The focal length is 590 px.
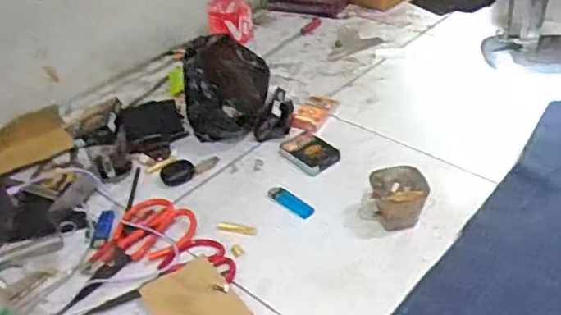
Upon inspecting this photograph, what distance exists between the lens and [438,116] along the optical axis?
124.5 cm

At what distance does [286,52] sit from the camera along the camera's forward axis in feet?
4.240

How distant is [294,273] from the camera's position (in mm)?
822

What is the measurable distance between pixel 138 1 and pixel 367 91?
482 millimetres

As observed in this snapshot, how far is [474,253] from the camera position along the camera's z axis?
770 mm

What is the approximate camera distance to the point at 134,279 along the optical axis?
78.7 cm

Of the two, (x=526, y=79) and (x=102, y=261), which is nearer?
(x=102, y=261)

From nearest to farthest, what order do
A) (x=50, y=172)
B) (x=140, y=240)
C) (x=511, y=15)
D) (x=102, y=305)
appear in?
1. (x=102, y=305)
2. (x=140, y=240)
3. (x=50, y=172)
4. (x=511, y=15)

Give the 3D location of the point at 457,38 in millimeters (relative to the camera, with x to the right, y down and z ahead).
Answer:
(381, -256, 1278)

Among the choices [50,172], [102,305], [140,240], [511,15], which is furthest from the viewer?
[511,15]

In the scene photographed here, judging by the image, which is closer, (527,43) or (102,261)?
(102,261)

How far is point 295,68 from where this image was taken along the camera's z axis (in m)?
1.239

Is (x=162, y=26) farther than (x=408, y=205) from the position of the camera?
Yes

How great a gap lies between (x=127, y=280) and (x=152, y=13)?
619 mm

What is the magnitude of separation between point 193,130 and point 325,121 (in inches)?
9.42

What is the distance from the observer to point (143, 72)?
124.5 centimetres

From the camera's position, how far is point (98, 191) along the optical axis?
0.938 meters

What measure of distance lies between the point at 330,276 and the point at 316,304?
0.043 metres

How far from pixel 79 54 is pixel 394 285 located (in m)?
0.680

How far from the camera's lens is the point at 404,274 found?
31.91 inches

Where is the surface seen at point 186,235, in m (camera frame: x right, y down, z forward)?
(-0.134, 0.110, 0.844)

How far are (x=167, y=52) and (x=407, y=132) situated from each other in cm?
54.3

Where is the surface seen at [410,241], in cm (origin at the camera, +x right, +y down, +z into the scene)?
(18.2, 11.8, 83.2)
